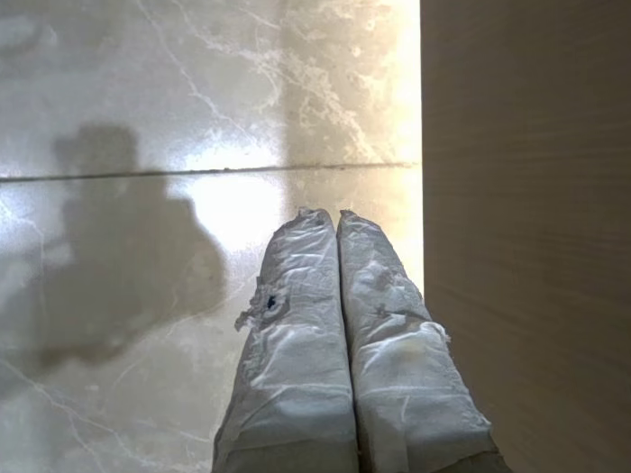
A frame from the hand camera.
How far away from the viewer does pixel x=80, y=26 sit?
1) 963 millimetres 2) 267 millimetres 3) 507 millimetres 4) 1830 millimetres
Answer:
3
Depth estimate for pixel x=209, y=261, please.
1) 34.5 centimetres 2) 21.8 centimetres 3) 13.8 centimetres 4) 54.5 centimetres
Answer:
4
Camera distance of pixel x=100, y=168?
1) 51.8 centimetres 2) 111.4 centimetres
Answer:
1
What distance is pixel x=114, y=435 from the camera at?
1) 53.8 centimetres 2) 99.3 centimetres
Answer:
1
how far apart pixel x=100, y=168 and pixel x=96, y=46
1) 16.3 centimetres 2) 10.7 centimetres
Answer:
2
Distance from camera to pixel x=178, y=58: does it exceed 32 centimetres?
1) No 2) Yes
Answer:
2
